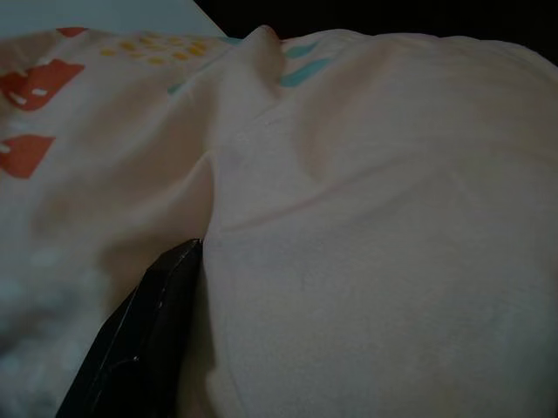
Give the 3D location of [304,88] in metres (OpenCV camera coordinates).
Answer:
(0.008, -0.036, 0.108)

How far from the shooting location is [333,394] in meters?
0.065

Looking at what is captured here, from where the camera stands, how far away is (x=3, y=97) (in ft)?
0.435

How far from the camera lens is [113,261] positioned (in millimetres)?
93

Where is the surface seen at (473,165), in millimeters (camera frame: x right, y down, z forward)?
(42, -9, 75)

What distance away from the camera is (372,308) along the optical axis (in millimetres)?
67

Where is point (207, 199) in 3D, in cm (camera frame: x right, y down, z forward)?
(-2.2, -0.2, 11.0)

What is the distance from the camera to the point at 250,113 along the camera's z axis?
115mm

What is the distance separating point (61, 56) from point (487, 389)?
17.9cm

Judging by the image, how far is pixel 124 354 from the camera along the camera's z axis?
68 millimetres

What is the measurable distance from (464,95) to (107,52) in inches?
5.47

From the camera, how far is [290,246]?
0.264 feet

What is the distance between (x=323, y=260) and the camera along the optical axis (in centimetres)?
7.5

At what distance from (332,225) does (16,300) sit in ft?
0.272

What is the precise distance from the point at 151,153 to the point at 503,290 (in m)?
0.100

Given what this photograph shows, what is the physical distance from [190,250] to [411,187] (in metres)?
0.057

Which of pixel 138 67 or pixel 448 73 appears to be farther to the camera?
pixel 138 67

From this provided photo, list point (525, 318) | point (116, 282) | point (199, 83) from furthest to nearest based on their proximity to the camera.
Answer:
1. point (199, 83)
2. point (116, 282)
3. point (525, 318)

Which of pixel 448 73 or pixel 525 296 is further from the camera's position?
pixel 448 73

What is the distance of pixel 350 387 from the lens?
64mm

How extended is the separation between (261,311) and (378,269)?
0.088ft

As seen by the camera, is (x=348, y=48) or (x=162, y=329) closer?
(x=162, y=329)

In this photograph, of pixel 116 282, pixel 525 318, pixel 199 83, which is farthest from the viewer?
pixel 199 83
